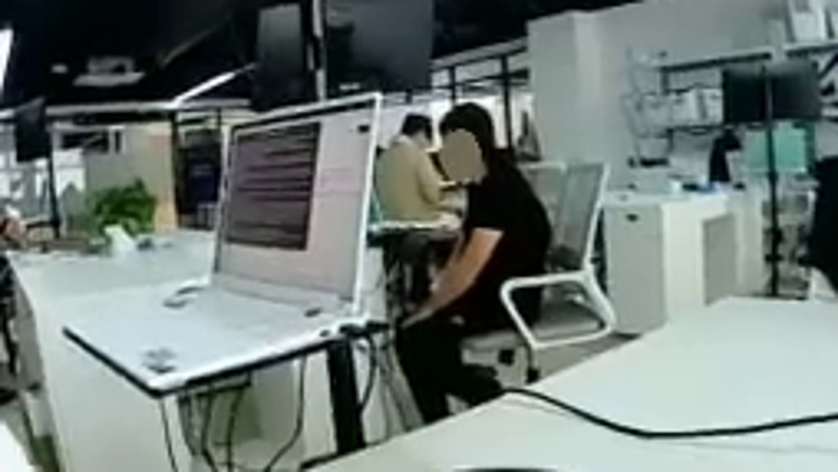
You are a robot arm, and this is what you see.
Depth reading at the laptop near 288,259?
Approximately 31.9 inches
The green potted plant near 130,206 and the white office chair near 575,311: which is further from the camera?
The green potted plant
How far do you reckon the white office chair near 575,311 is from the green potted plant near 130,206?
Approximately 80.2 inches
